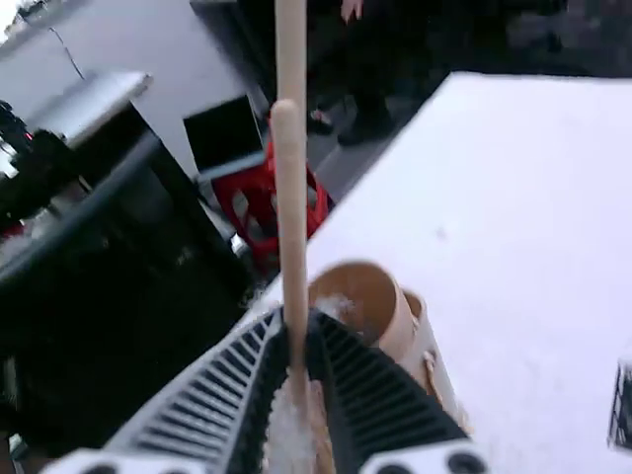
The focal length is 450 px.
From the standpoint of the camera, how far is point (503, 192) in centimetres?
49.1

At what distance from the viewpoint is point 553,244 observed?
1.414ft

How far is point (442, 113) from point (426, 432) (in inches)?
22.81

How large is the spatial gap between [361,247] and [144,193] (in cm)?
28.9

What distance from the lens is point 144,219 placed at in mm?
602

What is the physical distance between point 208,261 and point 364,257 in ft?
1.05

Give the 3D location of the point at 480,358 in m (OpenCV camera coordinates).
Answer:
(0.150, 0.110, 0.390)

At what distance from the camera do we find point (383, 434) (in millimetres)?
88

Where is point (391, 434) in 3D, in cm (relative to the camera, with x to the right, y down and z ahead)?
(1.7, 4.0, 8.8)

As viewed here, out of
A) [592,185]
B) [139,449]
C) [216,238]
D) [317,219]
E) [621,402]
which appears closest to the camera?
[139,449]

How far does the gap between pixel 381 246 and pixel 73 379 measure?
462 millimetres

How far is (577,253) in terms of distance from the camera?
416 millimetres

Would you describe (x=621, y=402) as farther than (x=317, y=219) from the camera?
No

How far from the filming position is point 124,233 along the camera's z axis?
58.6cm

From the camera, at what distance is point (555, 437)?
0.33 metres

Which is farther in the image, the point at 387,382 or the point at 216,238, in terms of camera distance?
the point at 216,238

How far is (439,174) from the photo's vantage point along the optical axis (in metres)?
0.54

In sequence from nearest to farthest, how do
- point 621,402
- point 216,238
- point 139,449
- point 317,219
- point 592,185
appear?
1. point 139,449
2. point 621,402
3. point 592,185
4. point 216,238
5. point 317,219

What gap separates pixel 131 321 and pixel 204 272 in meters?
0.14

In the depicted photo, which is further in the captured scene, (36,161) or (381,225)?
(36,161)

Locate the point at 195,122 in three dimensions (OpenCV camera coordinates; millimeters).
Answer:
(-288, -280, 1157)

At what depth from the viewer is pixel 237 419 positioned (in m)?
0.09

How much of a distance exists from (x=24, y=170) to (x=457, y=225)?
34.17 inches
